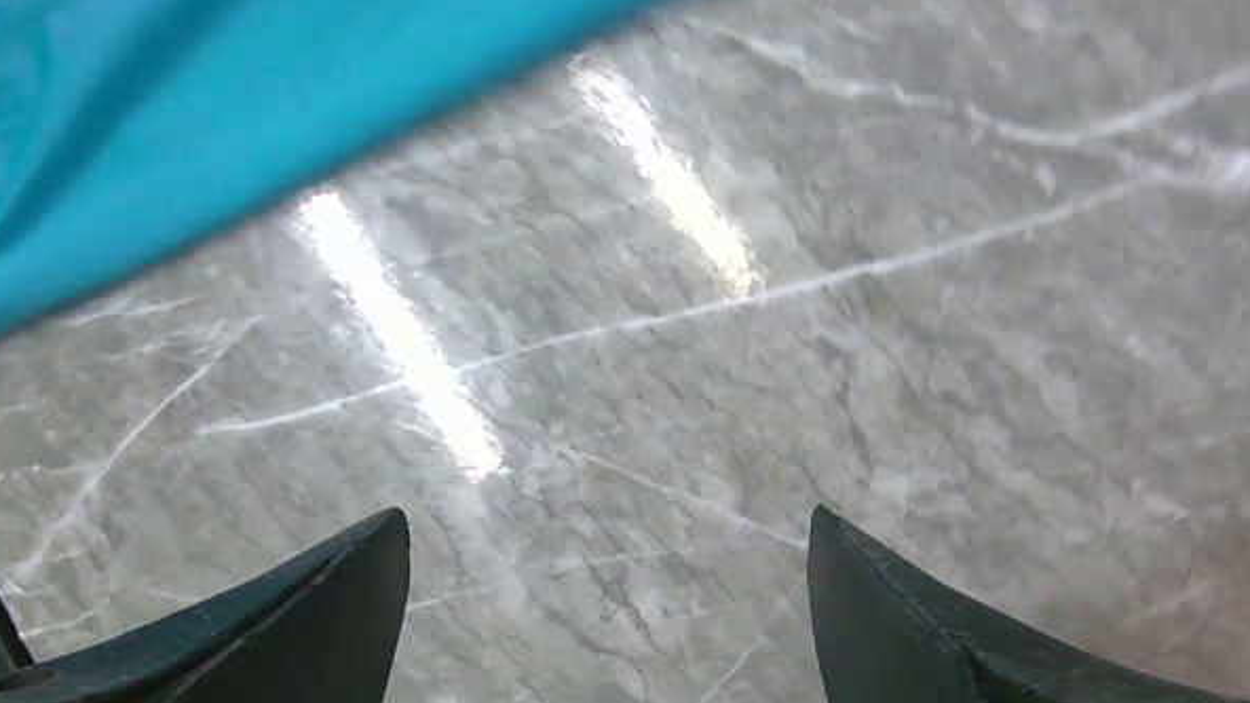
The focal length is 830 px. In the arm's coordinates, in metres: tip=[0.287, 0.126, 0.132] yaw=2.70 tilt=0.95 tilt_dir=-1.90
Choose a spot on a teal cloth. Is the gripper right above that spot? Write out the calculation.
Teal cloth: pixel (148, 79)
Where the gripper would land: (682, 509)
Offset right in the image ≈ -0.196 m
Offset up in the image ≈ 0.157 m
Image right, in the arm's axes = (cos(yaw), sin(yaw)) = (cos(2.70), sin(2.70)) = (-0.904, 0.427)
Image up, in the arm's axes = (-sin(yaw), cos(yaw)) = (-0.427, -0.904)
Move = offset right × image right + offset up × image up = -0.196 × (-0.904, 0.427) + 0.157 × (-0.427, -0.904) = (0.110, -0.226) m
New position = tip + move = (0.287, 0.126) + (0.110, -0.226) = (0.397, -0.100) m
Distance to move = √(0.110² + (-0.226)²) = 0.251 m
Lined up (within 0.02 m)? 0.251 ≥ 0.02, so no
